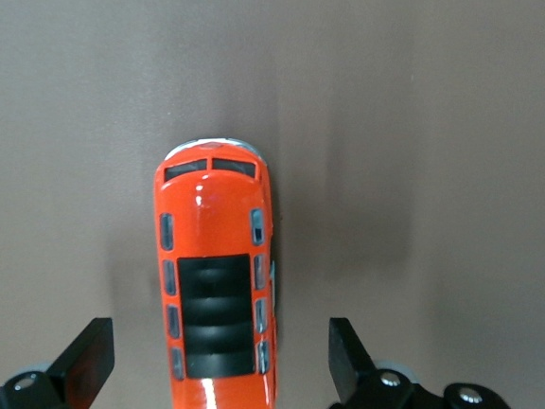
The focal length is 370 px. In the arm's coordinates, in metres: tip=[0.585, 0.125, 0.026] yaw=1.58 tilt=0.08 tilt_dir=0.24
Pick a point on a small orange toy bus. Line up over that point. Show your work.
Small orange toy bus: pixel (214, 287)
Where the gripper would land: (222, 324)
Gap right in the image ≈ -0.002 m
Gap up in the image ≈ 0.027 m
Image right, in the arm's axes = (cos(yaw), sin(yaw)) = (cos(1.58), sin(1.58)) = (-0.009, 1.000)
Image up, in the arm's axes = (-sin(yaw), cos(yaw)) = (-1.000, -0.009)
Move = gap right × image right + gap up × image up = -0.002 × (-0.009, 1.000) + 0.027 × (-1.000, -0.009) = (-0.027, -0.002) m
New position = tip + move = (0.585, 0.125) + (-0.027, -0.002) = (0.558, 0.123) m
Distance to move = √((-0.027)² + (-0.002)²) = 0.027 m
Already lined up (within 0.02 m)? 0.027 ≥ 0.02, so no
